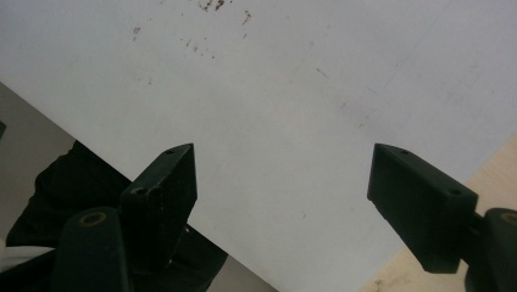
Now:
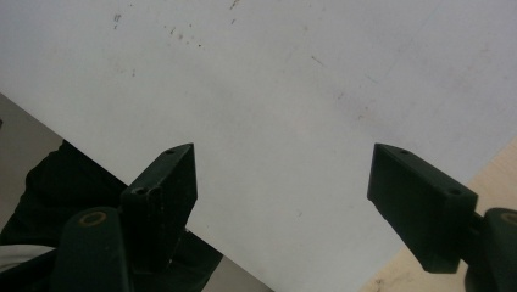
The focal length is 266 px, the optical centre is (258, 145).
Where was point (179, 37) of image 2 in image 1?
[194, 49]
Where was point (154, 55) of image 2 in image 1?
[170, 65]
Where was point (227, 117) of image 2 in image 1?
[237, 123]
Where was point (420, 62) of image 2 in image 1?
[415, 76]
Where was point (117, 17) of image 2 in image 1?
[137, 30]
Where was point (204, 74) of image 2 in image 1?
[216, 84]
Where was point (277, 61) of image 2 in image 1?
[285, 72]
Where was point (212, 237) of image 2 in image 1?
[220, 238]
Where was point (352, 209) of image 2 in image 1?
[354, 212]
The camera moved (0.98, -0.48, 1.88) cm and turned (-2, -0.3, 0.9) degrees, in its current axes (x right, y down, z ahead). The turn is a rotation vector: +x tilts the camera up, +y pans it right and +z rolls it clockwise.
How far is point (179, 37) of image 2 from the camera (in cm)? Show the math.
Same point in image 1: (194, 49)
Lens distortion: small
Corrected for the turn = (194, 49) rotated by (2, 0.3, -0.9) degrees = (193, 40)
Shift in x = 193 − 179 = 14 px
Pixels from centre = 193 − 258 = -65 px
Depth = (focal length × move right − pixels from centre × move ahead) ÷ shift = (266 × 0.98 − (-65) × 1.88) ÷ 14 = (260.68 − (-122.2)) ÷ 14 = 382.88 ÷ 14 = 27.3 cm
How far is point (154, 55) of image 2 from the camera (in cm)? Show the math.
Same point in image 1: (170, 65)
Lens distortion: small
Corrected for the turn = (170, 65) rotated by (2, 0.3, -0.9) degrees = (169, 56)
Shift in x = 169 − 154 = 15 px
Pixels from centre = 169 − 258 = -89 px
Depth = (focal length × move right − pixels from centre × move ahead) ÷ shift = (266 × 0.98 − (-89) × 1.88) ÷ 15 = (260.68 − (-167.32)) ÷ 15 = 428 ÷ 15 = 28.5 cm
